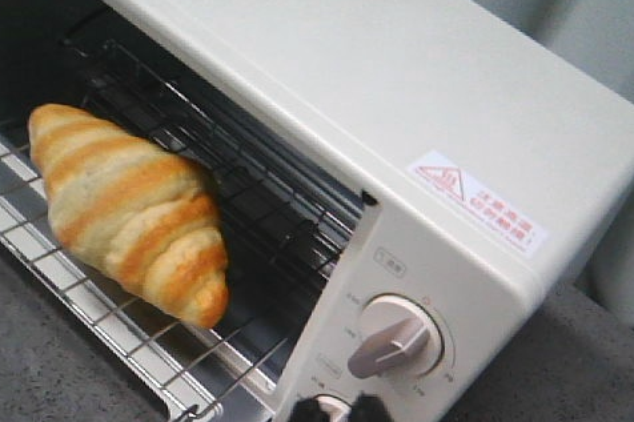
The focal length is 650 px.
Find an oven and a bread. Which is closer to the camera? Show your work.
Oven: at (416, 169), depth ≈ 24.7 cm
Bread: at (132, 209), depth ≈ 30.4 cm
Comparison: 24.7 < 30.4
Answer: oven
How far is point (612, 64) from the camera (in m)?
0.493
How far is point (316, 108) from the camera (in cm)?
25.4
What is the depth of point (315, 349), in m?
0.287
